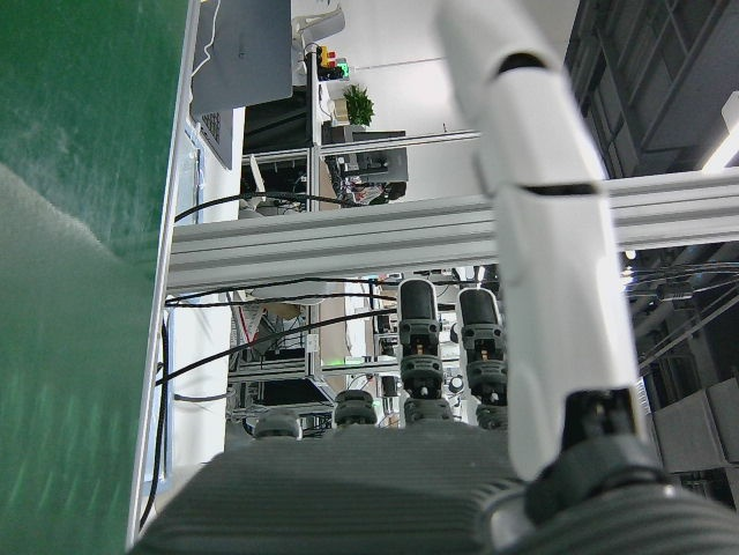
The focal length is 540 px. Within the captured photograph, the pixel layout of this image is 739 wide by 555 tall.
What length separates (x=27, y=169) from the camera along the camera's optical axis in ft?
0.74

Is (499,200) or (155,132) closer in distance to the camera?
(499,200)

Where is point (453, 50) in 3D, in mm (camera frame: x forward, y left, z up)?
(125, -19, 54)

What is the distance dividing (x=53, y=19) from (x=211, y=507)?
256 millimetres

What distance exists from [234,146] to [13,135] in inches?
48.35

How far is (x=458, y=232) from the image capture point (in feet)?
1.57

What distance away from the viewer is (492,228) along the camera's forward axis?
0.48 metres

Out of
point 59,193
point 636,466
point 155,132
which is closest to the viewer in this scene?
point 636,466

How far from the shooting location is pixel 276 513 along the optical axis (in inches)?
3.42

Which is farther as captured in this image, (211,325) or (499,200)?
(211,325)

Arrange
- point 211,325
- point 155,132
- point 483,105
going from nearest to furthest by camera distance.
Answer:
point 483,105 < point 155,132 < point 211,325

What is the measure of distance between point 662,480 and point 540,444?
1.7 cm

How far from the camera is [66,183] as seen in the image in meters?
0.25

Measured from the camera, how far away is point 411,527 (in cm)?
8.3

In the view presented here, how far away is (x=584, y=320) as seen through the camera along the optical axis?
84mm

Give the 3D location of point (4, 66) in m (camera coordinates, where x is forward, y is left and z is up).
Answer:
(0.214, 0.148, 0.086)

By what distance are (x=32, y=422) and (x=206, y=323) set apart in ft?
3.05

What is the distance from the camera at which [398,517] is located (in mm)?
85

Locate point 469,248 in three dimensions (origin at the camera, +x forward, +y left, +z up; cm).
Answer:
(47.5, -8.7, 2.9)

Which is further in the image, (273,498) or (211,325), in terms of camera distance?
(211,325)

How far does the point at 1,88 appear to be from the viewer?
0.21 metres

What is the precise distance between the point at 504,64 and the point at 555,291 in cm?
4.5

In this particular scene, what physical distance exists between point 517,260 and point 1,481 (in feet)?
0.69
